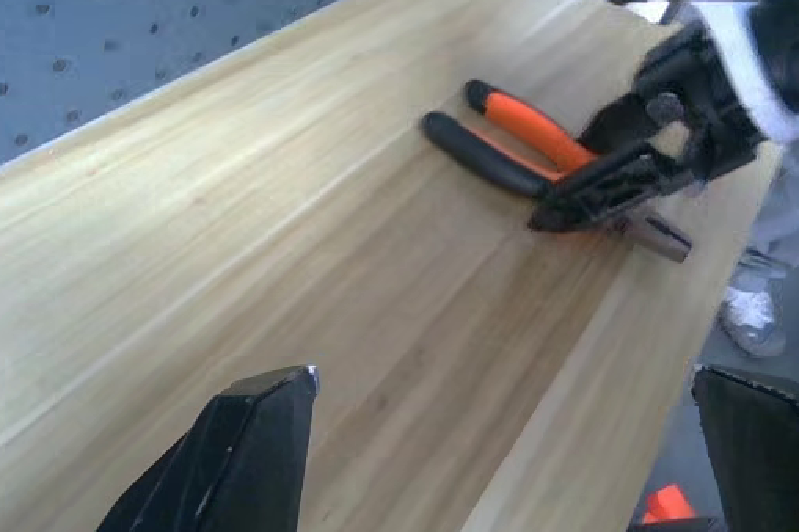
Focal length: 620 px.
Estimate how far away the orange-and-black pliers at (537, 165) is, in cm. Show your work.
Physical size ≈ 12.7 cm
Edge pixels: (423, 123), (652, 209)
Size in pixels = √((652 - 423)² + (209 - 123)²) = 245 px
Depth = focal length × physical size / size in pixels = 620 × 12.7 / 245 = 32.1 cm
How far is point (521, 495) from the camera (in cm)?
23.0
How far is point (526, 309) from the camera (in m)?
0.28
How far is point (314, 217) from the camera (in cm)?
27.6
